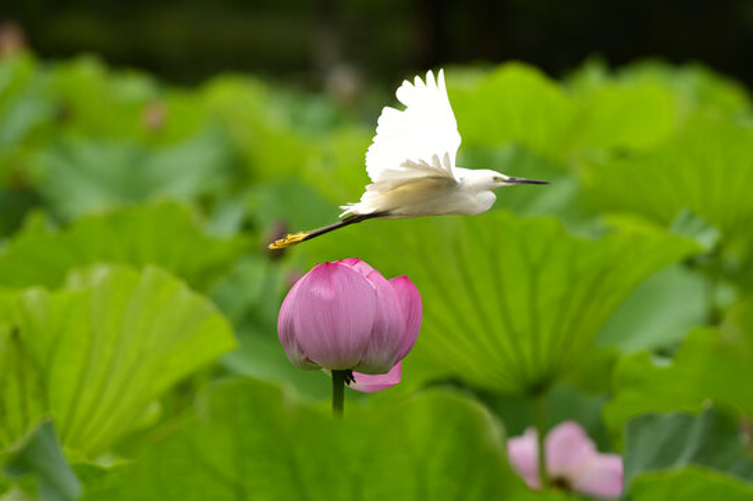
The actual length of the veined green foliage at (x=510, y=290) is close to 0.61 metres.
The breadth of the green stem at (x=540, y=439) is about 0.01 metres.
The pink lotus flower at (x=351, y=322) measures 0.14 metres across.
